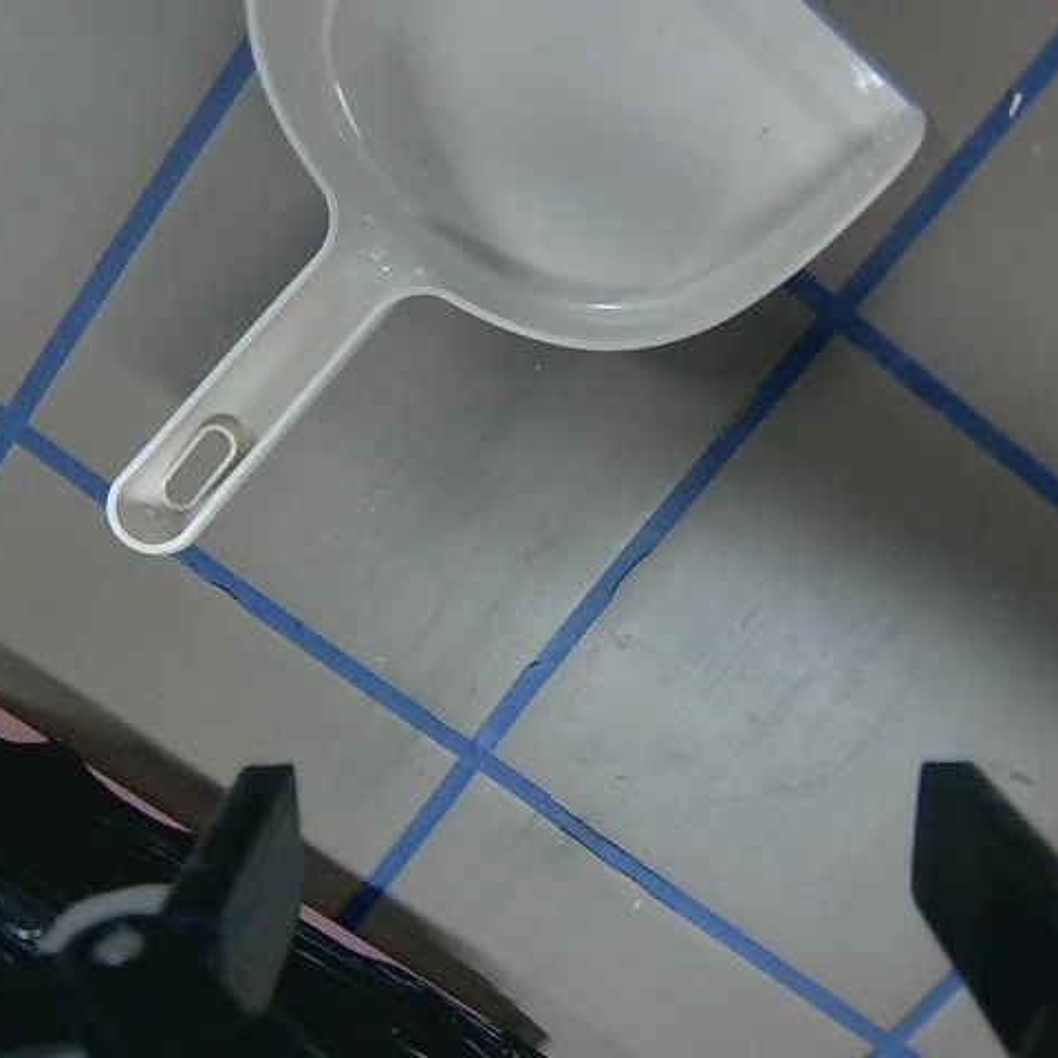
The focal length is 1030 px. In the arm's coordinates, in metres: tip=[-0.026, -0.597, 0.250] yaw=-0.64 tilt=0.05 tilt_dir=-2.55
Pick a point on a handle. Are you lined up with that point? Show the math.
Handle: at (175, 486)
Going straight down, the gripper lands at: (588, 458)
Offset right in the image ≈ -0.132 m
Offset up in the image ≈ 0.010 m, after correcting for the viewing angle (in raw pixels, the point is below the landing spot)
Image right, in the arm's axes = (cos(yaw), sin(yaw)) = (cos(-0.64), sin(-0.64)) = (0.802, -0.597)
Image up, in the arm's axes = (-sin(yaw), cos(yaw)) = (0.597, 0.802)
Move = offset right × image right + offset up × image up = -0.132 × (0.802, -0.597) + 0.010 × (0.597, 0.802) = (-0.100, 0.087) m
Target = tip + move = (-0.026, -0.597) + (-0.100, 0.087) = (-0.126, -0.510) m
Length of the move = √((-0.100)² + 0.087²) = 0.133 m
Lined up (within 0.02 m)? 0.133 ≥ 0.02, so no
